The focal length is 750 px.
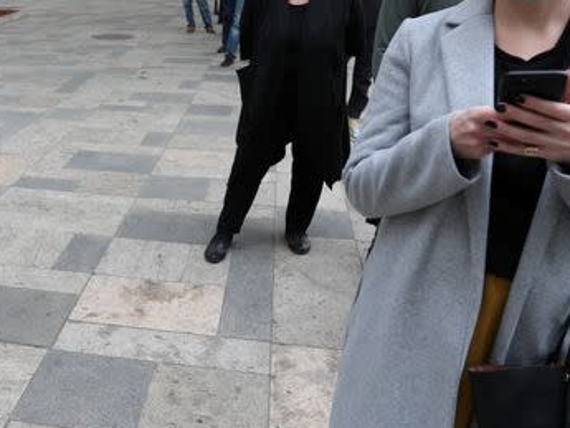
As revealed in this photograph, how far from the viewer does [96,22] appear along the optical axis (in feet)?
47.8

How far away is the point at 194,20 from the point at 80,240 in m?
9.88

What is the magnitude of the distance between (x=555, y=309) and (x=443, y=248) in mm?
223

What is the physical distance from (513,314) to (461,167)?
308mm

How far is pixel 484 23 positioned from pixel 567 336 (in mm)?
610

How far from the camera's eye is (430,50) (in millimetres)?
1571

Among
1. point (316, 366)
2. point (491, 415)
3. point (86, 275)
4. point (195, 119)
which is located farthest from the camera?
point (195, 119)

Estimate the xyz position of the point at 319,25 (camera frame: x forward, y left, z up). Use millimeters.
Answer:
(3876, -161, 952)

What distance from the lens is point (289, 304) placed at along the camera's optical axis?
12.4ft

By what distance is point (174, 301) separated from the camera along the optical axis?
3.74 meters

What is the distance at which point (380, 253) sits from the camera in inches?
65.2

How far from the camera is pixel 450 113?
4.73 ft

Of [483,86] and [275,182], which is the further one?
[275,182]

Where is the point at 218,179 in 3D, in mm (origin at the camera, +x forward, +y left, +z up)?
(5543, 495, 256)

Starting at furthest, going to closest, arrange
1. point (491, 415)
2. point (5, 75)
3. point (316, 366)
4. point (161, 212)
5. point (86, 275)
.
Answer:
point (5, 75) > point (161, 212) > point (86, 275) > point (316, 366) > point (491, 415)

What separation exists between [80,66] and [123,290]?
659 cm

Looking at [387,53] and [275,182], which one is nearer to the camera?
[387,53]

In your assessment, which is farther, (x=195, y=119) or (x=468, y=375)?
(x=195, y=119)

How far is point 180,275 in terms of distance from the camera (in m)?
4.02

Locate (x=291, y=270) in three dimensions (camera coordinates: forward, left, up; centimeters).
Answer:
(418, -2, -30)

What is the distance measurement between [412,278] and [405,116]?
13.0 inches

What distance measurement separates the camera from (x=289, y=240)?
4.43 metres

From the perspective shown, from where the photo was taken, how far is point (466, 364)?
1573mm
